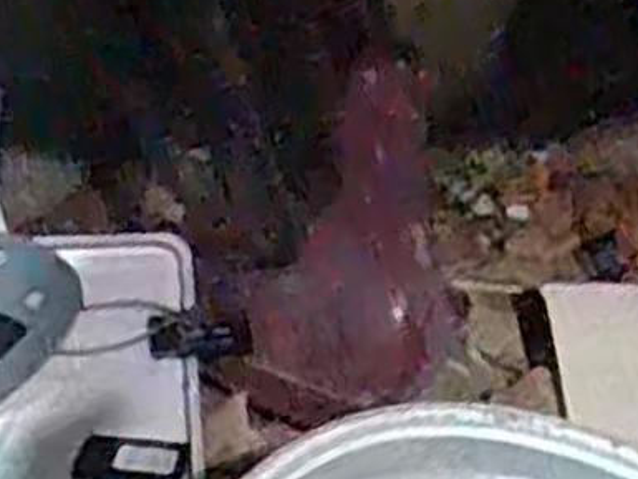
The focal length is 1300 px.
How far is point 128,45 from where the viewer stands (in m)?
1.064

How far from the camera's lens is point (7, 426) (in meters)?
0.876

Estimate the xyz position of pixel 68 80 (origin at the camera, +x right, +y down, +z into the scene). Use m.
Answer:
(-0.209, -0.133, 1.071)

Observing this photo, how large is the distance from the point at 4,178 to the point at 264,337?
340 mm

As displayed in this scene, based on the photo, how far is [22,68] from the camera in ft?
3.380

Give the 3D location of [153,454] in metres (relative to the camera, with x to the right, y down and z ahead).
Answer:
(-0.109, 0.141, 0.854)

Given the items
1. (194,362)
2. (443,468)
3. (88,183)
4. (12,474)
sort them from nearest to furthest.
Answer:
(443,468)
(12,474)
(194,362)
(88,183)

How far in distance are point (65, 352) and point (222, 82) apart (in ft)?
1.009

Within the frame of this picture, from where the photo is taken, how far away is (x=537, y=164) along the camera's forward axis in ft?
4.179

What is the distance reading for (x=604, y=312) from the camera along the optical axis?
3.423 ft

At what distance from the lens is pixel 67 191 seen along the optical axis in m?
1.195

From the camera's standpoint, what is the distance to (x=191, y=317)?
975mm

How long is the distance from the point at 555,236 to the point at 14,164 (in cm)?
50.4

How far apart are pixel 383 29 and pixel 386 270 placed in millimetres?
212

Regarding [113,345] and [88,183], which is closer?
[113,345]

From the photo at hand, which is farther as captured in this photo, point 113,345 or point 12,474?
point 113,345

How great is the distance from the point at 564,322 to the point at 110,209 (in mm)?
448

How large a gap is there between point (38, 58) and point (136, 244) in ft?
0.553

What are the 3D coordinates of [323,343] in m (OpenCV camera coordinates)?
(0.004, 0.078, 0.972)

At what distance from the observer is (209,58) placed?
1109mm

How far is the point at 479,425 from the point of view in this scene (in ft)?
1.618

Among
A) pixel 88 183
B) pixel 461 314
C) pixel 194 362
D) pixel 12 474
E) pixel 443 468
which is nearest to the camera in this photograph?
pixel 443 468

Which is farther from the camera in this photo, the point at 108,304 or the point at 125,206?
the point at 125,206
